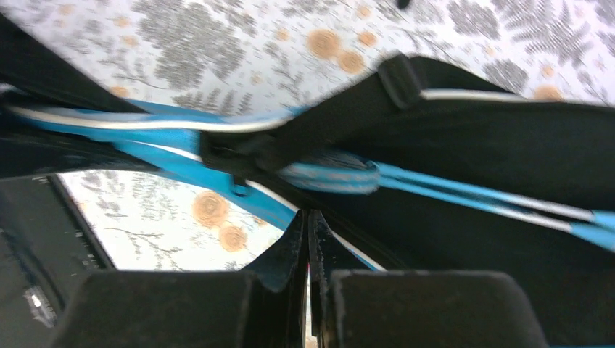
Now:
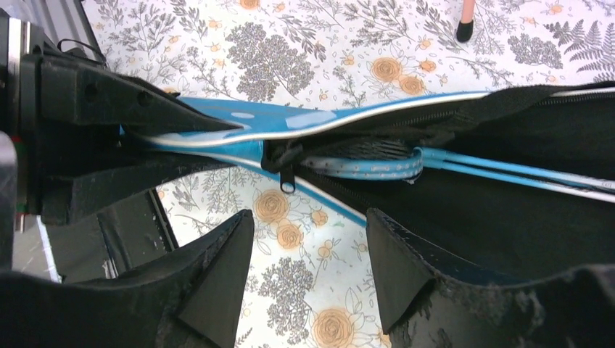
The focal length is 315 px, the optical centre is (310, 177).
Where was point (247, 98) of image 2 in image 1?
[168, 85]
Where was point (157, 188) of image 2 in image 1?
[75, 199]
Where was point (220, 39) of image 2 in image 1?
[124, 9]
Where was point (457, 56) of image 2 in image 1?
[397, 25]
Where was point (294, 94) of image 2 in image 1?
[223, 78]
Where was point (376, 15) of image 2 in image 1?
out of view
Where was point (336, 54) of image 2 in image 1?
[266, 26]
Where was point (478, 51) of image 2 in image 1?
[417, 19]
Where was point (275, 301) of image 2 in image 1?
hidden
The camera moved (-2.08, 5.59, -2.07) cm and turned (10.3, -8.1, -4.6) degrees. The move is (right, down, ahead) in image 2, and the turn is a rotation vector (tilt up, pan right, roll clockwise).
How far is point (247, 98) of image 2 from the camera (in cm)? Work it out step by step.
Match in image 1: (168, 85)
Lens distortion: small
Without the rotation = (168, 85) rotated by (-10.3, 8.1, 4.6) degrees = (228, 139)
Shift in y = 139 - 98 = 41 px
Pixels from centre = 139 - 177 = -38 px
Depth = (focal length · move down - pixels from centre · move ahead) / shift = (315 · 5.59 - (-38) · (-2.07)) / 41 = (1760.85 - 78.66) / 41 = 1682.19 / 41 = 41.0 cm
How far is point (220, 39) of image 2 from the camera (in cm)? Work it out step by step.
Match in image 1: (124, 9)
Lens distortion: small
Without the rotation = (124, 9) rotated by (-10.3, 8.1, 4.6) degrees = (200, 73)
Shift in y = 73 - 39 = 34 px
Pixels from centre = 73 - 177 = -104 px
Depth = (focal length · move down - pixels from centre · move ahead) / shift = (315 · 5.59 - (-104) · (-2.07)) / 34 = (1760.85 - 215.28) / 34 = 1545.57 / 34 = 45.5 cm
